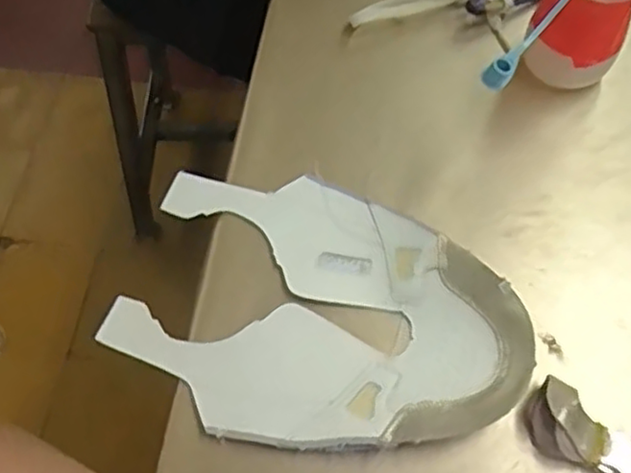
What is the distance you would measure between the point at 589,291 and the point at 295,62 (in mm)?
267

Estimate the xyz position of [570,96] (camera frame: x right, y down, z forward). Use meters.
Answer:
(0.191, -0.105, 0.516)

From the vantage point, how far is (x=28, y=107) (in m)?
1.397

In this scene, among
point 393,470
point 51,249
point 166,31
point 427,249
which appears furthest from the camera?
point 51,249

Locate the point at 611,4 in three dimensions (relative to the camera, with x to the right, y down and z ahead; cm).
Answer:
(19.3, -15.1, 44.8)

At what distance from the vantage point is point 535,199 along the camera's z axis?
478mm

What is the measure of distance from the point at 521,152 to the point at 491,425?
0.653ft

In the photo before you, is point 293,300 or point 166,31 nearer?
point 293,300

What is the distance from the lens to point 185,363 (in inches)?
16.68

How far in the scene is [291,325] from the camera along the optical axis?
0.434 m

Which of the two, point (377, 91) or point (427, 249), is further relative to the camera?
point (377, 91)

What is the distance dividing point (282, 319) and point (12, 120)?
3.860ft

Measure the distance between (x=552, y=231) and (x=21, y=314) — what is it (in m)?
1.062

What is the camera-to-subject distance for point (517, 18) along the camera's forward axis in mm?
549

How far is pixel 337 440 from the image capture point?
0.392 meters

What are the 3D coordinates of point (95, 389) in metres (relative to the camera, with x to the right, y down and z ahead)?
(-0.367, 0.255, 1.137)

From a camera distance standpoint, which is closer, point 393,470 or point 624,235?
point 393,470

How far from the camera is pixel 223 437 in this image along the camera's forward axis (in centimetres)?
40.2

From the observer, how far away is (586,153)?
1.621ft

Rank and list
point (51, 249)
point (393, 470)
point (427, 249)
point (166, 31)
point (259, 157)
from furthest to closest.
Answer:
point (51, 249) > point (166, 31) > point (259, 157) > point (427, 249) > point (393, 470)

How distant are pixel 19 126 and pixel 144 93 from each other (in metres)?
0.291

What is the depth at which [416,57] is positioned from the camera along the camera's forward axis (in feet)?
1.769

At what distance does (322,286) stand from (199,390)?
0.101m
